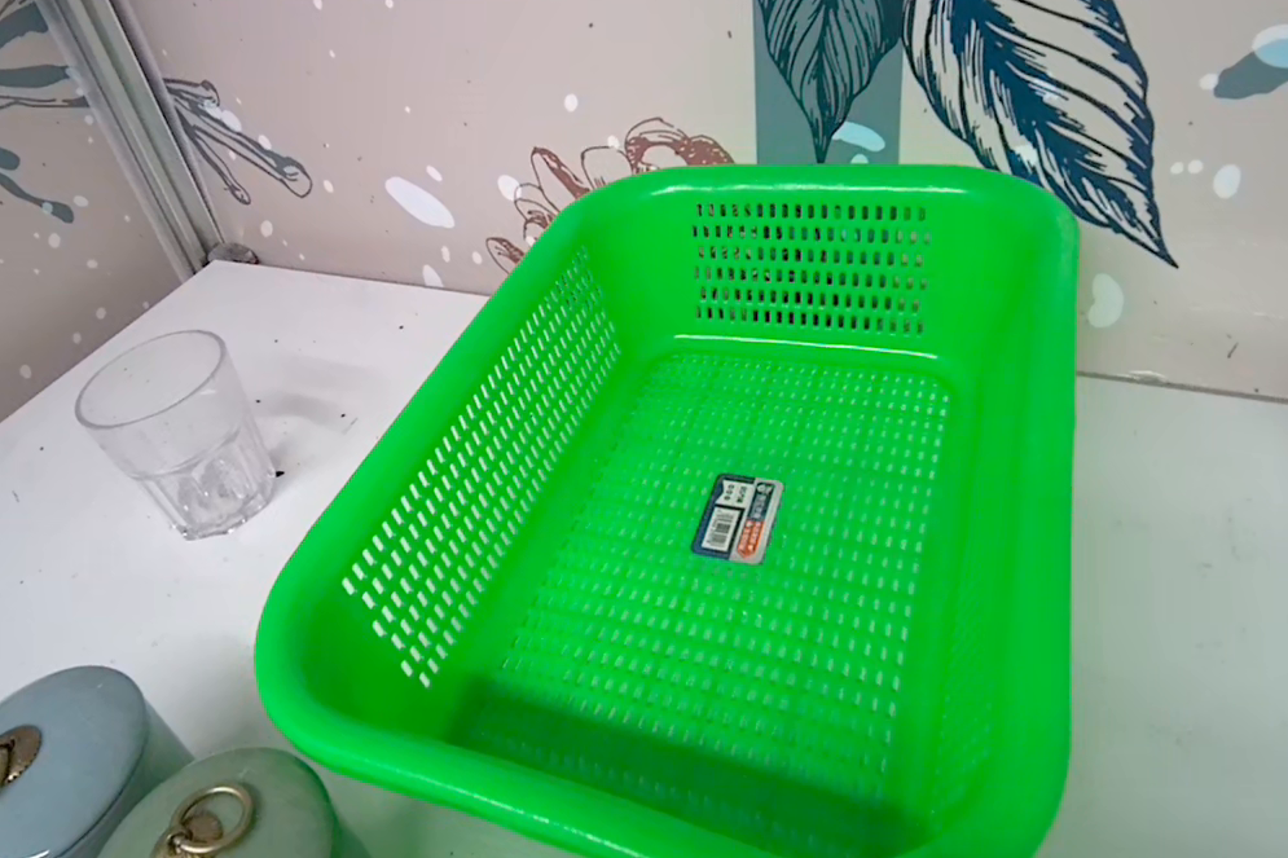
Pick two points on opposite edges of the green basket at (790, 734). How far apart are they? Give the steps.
Physical span ~ 26.8 cm
Edges: (304, 542), (1069, 557)
Span in pixels = sqrt((1069 - 304)**2 + (557 - 542)**2) = 765 px
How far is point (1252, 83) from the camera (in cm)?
40.9
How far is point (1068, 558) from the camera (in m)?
0.269
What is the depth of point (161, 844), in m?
0.261
